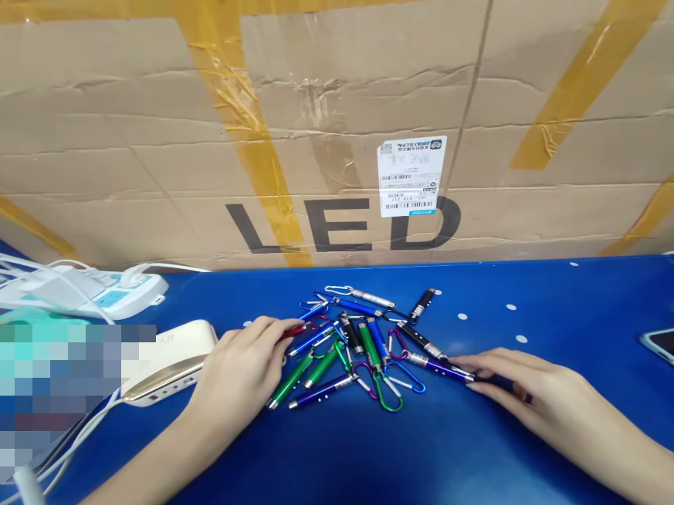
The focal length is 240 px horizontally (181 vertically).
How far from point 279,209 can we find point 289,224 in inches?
1.36

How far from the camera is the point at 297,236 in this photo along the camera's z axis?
38.6cm

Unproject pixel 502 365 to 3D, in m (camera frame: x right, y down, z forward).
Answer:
(0.133, 0.120, 0.193)

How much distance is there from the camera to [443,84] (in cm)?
20.9

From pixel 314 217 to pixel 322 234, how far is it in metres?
0.041

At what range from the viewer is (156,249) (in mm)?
428

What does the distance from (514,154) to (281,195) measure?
0.944ft

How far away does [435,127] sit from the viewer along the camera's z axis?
24.0 centimetres

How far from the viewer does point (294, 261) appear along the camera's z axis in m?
0.434

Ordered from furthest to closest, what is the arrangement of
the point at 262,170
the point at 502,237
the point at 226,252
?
the point at 226,252, the point at 502,237, the point at 262,170

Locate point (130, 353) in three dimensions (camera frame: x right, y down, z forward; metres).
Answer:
(-0.198, 0.128, 0.254)

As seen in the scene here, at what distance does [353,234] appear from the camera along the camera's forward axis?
1.236 ft

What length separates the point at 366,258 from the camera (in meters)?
0.413

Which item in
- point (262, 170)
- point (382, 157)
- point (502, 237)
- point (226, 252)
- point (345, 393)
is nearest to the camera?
point (345, 393)

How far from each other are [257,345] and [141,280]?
0.292 m

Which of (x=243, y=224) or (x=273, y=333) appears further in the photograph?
(x=243, y=224)

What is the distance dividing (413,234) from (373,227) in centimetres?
6.3

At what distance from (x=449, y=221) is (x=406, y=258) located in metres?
0.109

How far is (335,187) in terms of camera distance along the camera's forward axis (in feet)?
1.025

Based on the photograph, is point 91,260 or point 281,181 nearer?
point 281,181

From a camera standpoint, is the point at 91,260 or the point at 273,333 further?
the point at 91,260

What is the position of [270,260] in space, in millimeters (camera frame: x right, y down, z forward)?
(-116, 18, 436)

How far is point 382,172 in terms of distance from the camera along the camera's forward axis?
28.8cm
